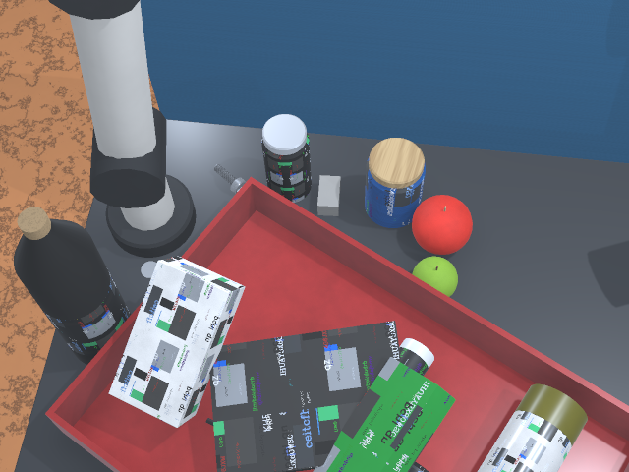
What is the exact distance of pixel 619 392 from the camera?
1.131 meters

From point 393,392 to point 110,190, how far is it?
16.47 inches

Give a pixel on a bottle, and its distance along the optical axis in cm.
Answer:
(69, 281), 96.1 cm

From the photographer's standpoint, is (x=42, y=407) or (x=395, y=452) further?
(x=42, y=407)

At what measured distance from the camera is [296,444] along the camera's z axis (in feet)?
3.424

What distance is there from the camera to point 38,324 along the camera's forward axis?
2.168m

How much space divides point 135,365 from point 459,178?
0.532 meters

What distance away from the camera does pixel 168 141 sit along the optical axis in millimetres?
1331

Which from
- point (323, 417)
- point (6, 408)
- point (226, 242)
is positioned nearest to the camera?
point (323, 417)

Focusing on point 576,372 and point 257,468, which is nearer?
point 257,468

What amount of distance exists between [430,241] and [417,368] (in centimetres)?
17.4

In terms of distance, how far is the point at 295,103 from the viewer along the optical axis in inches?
61.10

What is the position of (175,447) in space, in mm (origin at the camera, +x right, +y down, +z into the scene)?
(-172, 261, 1109)

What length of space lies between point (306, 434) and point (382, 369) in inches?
4.60

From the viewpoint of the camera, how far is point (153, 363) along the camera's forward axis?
1.051m

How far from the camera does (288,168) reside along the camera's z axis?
46.82 inches

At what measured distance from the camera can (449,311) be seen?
3.705ft

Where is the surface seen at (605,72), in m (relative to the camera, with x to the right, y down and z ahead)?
(0.446, -0.250, 1.375)
